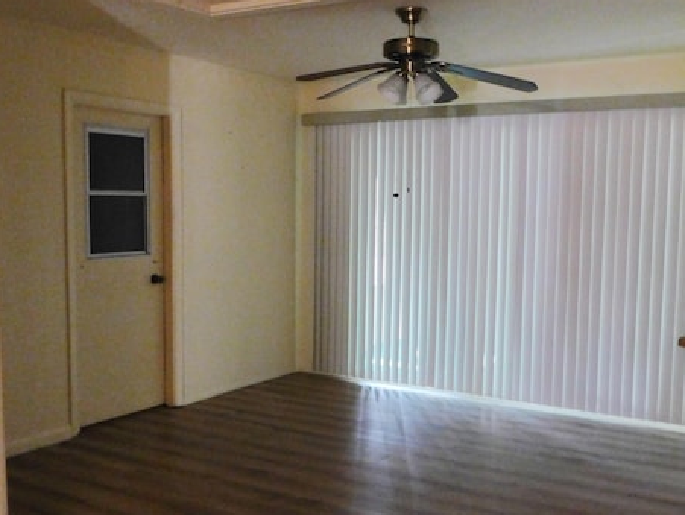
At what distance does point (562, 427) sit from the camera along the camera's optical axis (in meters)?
4.97

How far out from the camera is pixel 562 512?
359 centimetres

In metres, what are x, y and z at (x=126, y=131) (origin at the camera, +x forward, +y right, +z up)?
(5.08, -1.40, 0.82)

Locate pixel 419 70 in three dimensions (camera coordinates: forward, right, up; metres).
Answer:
(3.93, 0.39, 0.94)

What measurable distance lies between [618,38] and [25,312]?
3752 mm

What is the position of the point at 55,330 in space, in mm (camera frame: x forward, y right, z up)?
(4581, -1684, -429)

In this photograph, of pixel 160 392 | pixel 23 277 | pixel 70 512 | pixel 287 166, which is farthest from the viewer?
pixel 287 166

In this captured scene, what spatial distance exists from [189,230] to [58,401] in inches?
57.9

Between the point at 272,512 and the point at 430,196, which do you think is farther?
the point at 430,196

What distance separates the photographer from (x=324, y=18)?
409 cm

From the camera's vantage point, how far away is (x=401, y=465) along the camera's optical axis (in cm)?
423

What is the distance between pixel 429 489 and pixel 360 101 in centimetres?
324

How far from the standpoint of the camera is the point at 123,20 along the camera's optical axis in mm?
4226

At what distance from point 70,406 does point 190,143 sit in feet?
6.32

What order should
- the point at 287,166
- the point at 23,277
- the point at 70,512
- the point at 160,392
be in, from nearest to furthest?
the point at 70,512
the point at 23,277
the point at 160,392
the point at 287,166

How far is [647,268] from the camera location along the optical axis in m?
5.00

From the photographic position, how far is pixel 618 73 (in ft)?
16.6

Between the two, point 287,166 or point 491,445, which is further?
point 287,166

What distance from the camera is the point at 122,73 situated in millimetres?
4910

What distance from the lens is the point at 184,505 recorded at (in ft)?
12.0

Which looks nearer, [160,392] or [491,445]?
[491,445]

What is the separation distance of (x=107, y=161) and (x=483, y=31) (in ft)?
8.05

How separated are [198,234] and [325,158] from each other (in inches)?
53.2
